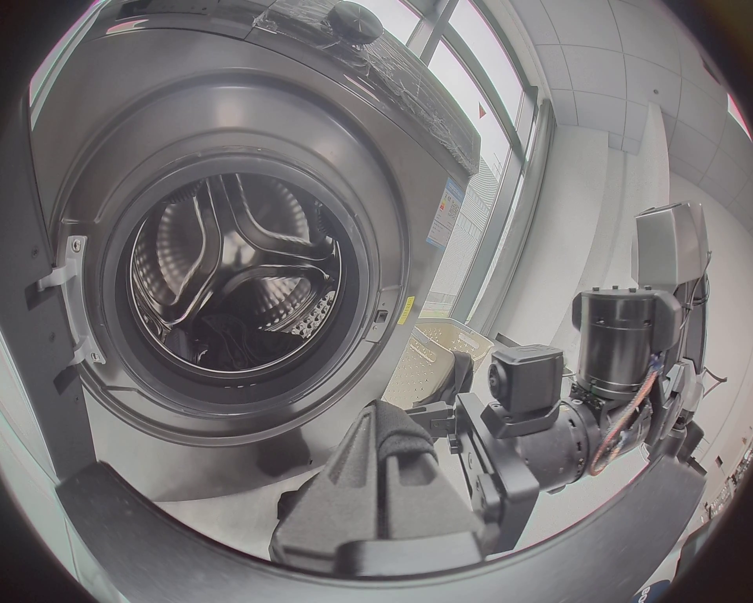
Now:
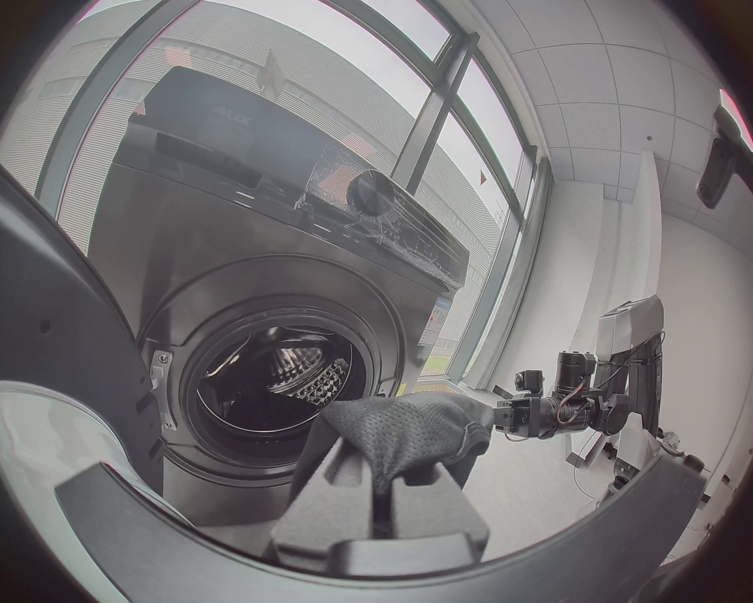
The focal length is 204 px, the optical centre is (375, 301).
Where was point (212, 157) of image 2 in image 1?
out of view
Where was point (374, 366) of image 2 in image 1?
[371, 264]
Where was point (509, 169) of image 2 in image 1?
[509, 106]
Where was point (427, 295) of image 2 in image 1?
[434, 168]
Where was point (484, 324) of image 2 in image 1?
[486, 268]
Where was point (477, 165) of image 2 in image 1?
[474, 98]
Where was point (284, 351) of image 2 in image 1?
[262, 281]
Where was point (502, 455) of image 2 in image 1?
hidden
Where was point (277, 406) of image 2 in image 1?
[252, 342]
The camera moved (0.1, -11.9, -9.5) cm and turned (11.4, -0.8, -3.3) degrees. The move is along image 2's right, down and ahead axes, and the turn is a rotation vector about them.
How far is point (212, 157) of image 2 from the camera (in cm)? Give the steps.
In image 1: out of view, so can't triangulate
Depth ≈ 13.5 cm
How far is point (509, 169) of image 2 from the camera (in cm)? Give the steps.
In image 1: (509, 106)
Lens distortion: too large to triangulate
Depth ≈ 162.3 cm
